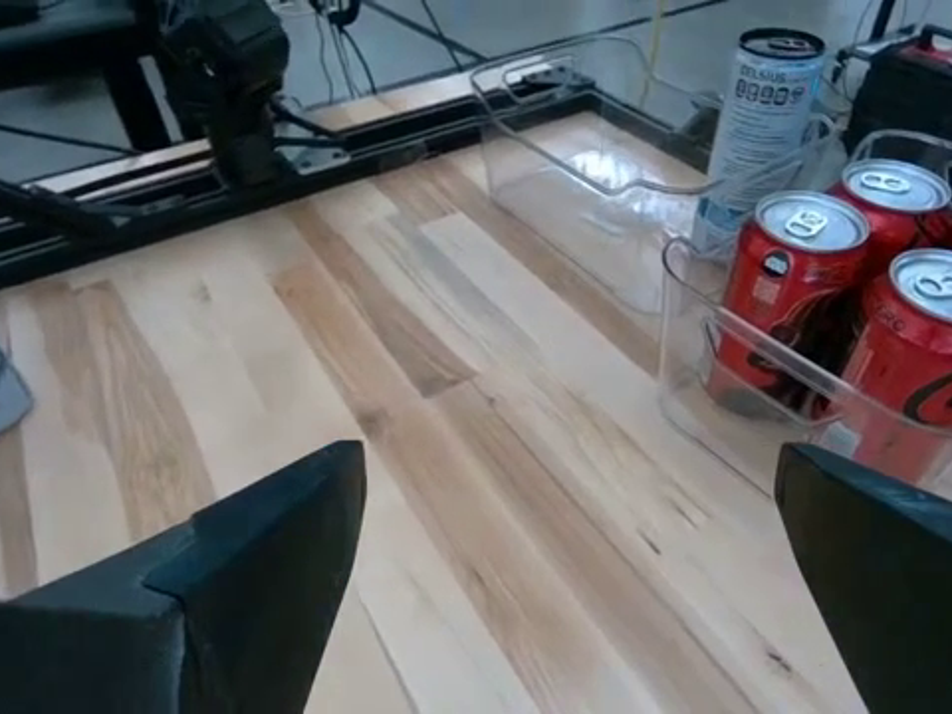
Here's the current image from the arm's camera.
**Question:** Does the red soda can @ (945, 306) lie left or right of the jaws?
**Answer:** Right

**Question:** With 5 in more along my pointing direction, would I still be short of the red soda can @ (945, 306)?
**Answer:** Yes

